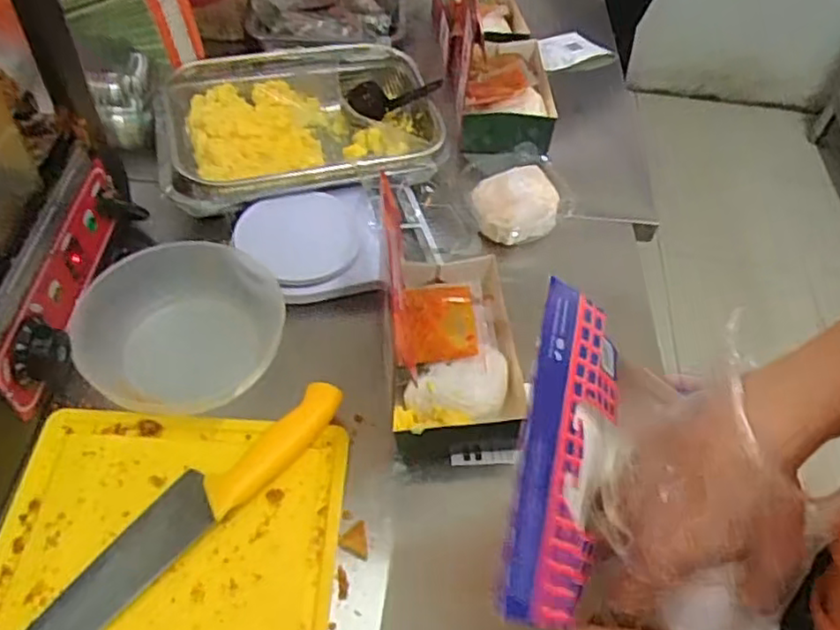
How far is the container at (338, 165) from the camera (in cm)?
76.6
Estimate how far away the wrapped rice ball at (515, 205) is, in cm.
71.7
